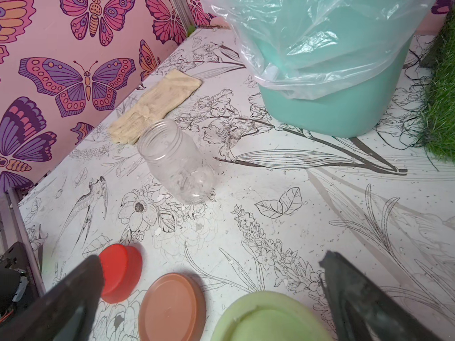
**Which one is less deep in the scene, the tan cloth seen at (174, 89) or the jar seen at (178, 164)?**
jar

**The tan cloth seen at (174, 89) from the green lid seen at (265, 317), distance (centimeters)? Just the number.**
51.8

